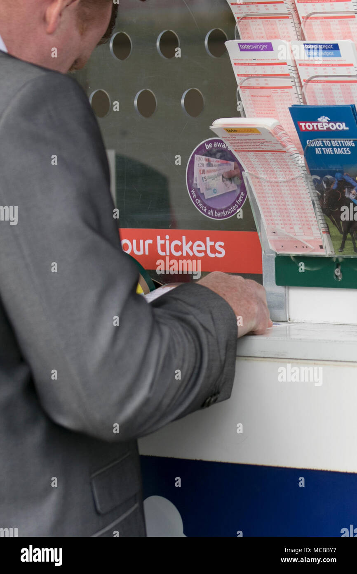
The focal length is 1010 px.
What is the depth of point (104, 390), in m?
0.966
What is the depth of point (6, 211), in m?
0.942
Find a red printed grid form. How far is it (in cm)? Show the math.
Location: (271, 102)
Edges: (247, 79), (302, 150)
Apparent size = √((302 - 247)² + (150 - 79)²) = 90 px
Physical size ≈ 11.4 cm
Distance = focal length · physical size / apparent size = 1010 · 11.4 / 90 = 127.9 cm
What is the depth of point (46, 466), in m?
1.024
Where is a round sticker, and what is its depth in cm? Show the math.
Location: (215, 180)
Edges: (206, 139), (224, 219)
Apparent size = √((224 - 206)² + (219 - 139)²) = 82 px
Physical size ≈ 11.6 cm
Distance = focal length · physical size / apparent size = 1010 · 11.6 / 82 = 142.9 cm
